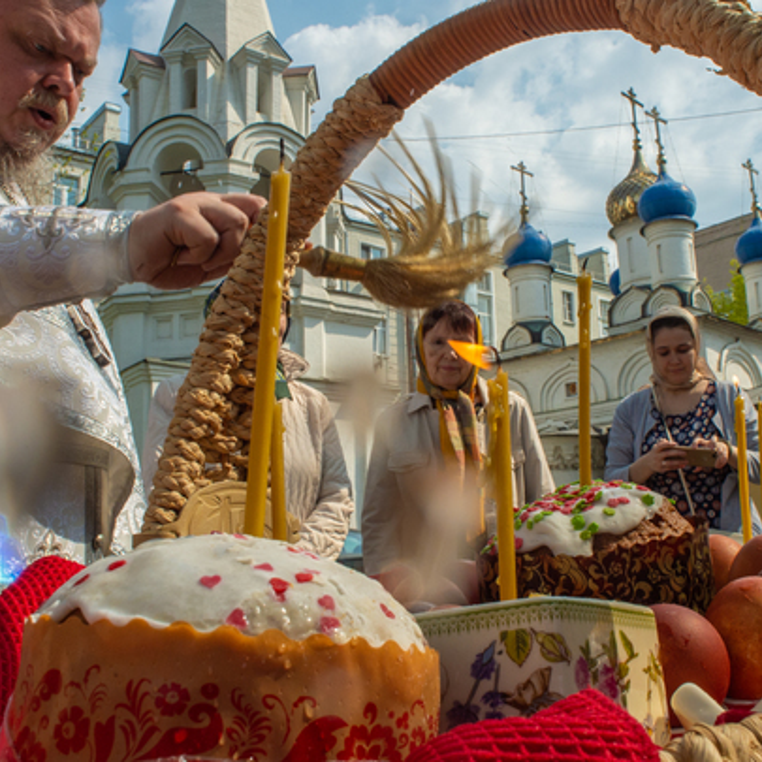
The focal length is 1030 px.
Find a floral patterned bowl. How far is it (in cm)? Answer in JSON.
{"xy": [546, 659], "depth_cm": 40.2}
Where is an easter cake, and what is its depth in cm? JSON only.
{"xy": [606, 548], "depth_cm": 54.1}
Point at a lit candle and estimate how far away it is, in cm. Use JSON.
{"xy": [268, 354], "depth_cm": 43.0}
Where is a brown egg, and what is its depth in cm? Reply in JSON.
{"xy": [761, 633], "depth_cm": 50.4}
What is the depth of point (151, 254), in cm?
55.0
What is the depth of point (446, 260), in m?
0.752
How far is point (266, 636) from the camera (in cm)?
32.8
